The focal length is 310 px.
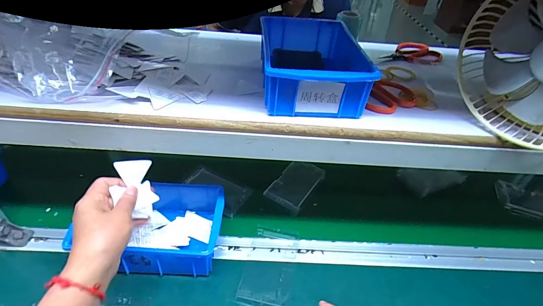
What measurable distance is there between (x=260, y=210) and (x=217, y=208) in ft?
0.344

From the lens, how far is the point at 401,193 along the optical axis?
0.667 meters

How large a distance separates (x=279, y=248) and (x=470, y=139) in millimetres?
315

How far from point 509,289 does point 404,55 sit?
16.39 inches

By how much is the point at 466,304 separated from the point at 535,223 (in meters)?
0.308

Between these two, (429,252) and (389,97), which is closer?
(389,97)

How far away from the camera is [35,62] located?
34.5 centimetres

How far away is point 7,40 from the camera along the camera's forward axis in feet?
1.209

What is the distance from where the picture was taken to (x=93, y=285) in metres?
0.309

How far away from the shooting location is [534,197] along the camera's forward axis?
625mm

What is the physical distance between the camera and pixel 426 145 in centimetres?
39.2

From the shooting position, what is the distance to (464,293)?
45.9 centimetres

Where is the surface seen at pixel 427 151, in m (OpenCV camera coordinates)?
(0.203, -0.002, 0.401)

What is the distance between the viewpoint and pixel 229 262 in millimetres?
478

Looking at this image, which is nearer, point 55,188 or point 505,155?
point 505,155

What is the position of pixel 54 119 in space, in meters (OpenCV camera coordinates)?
(-0.256, -0.040, 0.365)

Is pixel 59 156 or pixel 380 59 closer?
pixel 380 59

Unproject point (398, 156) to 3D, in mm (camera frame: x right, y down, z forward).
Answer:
(167, 4, 404)

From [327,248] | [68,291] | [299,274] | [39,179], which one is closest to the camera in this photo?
[68,291]

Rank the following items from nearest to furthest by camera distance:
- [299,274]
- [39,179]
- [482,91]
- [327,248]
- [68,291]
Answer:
[68,291] → [482,91] → [299,274] → [327,248] → [39,179]

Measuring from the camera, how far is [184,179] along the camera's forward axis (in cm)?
61.2

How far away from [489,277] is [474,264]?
26 millimetres

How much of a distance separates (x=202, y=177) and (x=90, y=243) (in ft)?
0.988
